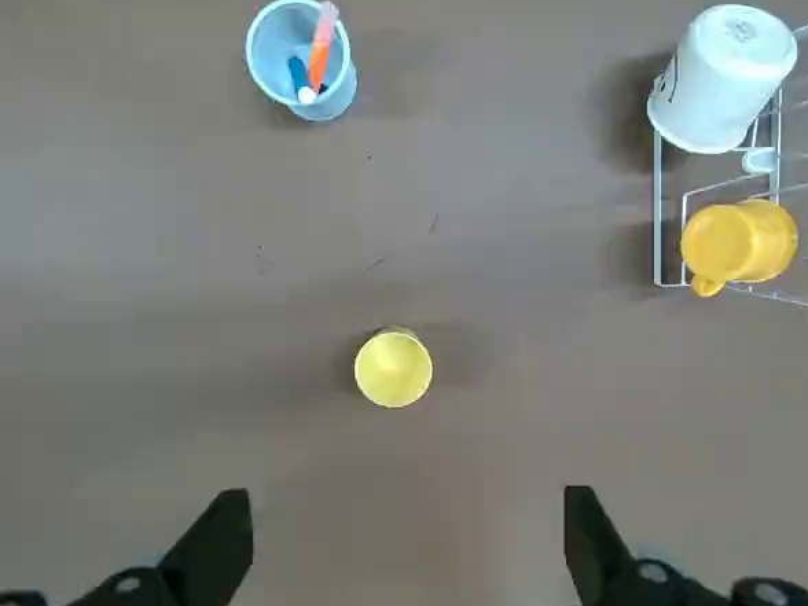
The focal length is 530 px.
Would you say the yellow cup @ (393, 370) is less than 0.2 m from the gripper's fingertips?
No
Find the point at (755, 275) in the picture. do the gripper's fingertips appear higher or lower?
Lower
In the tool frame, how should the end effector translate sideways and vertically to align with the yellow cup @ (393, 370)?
Left: 0.043 m; down: 0.062 m
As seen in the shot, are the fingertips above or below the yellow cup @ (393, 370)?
Below
